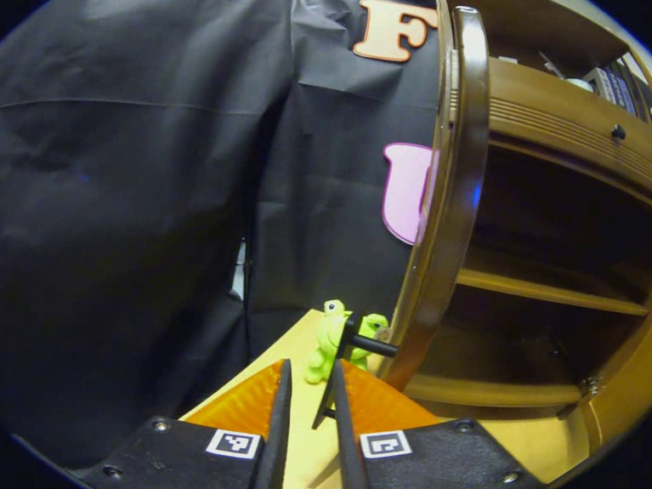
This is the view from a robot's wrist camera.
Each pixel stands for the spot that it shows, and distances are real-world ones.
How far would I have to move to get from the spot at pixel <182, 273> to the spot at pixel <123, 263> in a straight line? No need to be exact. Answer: 16 centimetres
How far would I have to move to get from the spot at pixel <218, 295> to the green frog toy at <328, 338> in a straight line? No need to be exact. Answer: 36 centimetres
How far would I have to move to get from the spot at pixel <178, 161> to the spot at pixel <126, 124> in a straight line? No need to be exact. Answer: 13 centimetres
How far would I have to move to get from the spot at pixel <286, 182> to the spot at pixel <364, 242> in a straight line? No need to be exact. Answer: 29 centimetres
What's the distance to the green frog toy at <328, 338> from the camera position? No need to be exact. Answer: 55 centimetres
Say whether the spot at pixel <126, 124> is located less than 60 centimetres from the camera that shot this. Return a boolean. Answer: true
